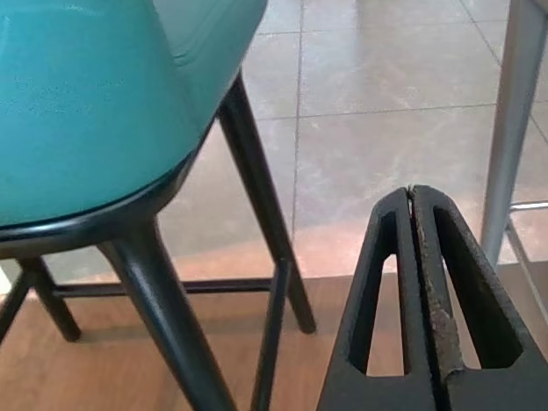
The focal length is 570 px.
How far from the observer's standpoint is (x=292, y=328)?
0.957 meters

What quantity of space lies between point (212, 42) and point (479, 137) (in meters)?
1.086

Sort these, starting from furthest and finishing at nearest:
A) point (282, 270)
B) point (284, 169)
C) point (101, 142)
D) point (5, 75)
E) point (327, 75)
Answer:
point (327, 75) → point (284, 169) → point (282, 270) → point (101, 142) → point (5, 75)

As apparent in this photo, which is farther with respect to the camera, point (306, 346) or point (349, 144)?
point (349, 144)

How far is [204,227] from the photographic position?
3.931 ft

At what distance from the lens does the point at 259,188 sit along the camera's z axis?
2.331 ft

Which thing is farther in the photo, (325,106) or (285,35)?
(285,35)

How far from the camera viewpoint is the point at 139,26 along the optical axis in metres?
0.296

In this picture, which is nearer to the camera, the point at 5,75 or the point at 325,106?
the point at 5,75

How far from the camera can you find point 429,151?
1316mm

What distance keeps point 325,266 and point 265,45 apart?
1.075 m

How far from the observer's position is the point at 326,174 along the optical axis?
129.6 cm

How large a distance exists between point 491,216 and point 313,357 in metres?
0.362

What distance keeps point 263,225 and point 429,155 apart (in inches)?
26.80

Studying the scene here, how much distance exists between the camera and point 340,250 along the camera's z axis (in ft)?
3.563

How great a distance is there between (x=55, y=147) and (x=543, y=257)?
0.929 metres

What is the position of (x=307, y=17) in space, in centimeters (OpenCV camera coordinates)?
(12.7, -67.8, 207.6)

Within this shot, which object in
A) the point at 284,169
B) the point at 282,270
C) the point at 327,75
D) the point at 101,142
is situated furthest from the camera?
the point at 327,75

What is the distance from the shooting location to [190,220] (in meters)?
1.220

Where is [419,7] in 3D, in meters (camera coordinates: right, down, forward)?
(0.534, -0.727, 2.047)

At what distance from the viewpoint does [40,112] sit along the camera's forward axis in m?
0.287

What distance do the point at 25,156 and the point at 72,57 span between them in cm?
5.7

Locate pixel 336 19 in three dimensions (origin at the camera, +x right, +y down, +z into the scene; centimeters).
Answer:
(22.6, -65.6, 202.0)
